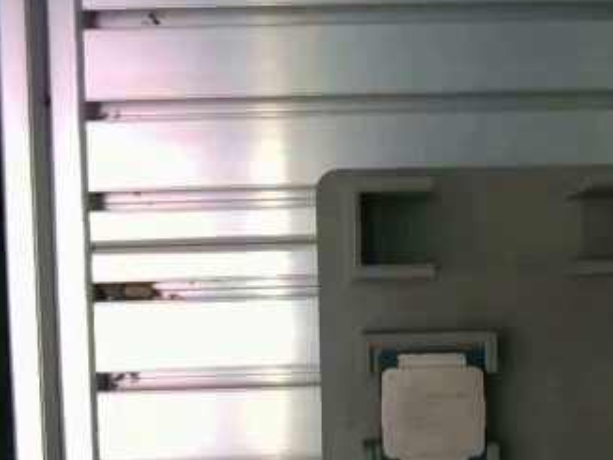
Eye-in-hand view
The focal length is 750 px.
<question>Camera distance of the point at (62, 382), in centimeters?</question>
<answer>Around 33.8cm.</answer>
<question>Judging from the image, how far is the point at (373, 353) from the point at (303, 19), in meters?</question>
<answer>Around 0.150m.</answer>
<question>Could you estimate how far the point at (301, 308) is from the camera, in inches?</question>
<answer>Around 12.9in.</answer>
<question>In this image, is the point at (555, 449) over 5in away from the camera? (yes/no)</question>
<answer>Yes.</answer>
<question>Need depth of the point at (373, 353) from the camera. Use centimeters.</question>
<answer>Around 30.9cm.</answer>
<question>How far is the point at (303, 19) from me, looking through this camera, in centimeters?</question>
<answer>Around 33.7cm.</answer>
